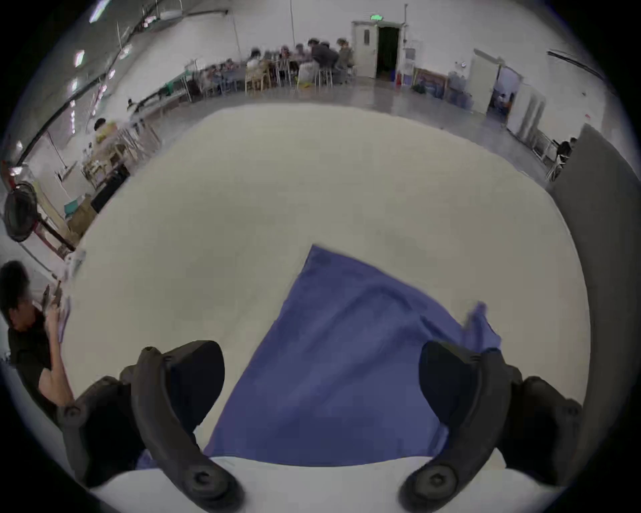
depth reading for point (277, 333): 22.2 cm
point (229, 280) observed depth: 26.7 cm
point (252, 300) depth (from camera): 25.0 cm
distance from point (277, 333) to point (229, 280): 11.4 cm
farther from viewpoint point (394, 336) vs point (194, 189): point (194, 189)
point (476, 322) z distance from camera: 21.2 cm
